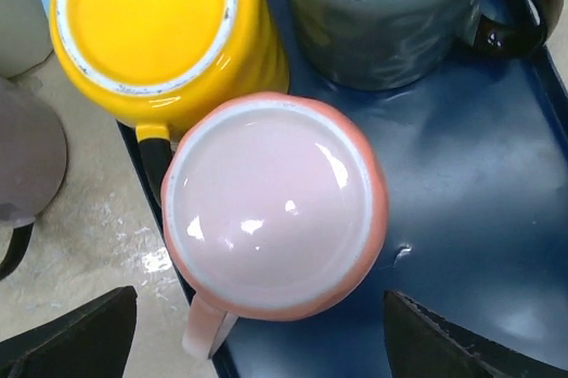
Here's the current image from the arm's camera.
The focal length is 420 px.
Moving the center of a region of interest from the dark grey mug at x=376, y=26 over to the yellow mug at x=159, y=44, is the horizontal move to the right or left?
Left.

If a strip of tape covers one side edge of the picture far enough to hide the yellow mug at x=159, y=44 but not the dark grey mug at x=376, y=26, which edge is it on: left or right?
Left.

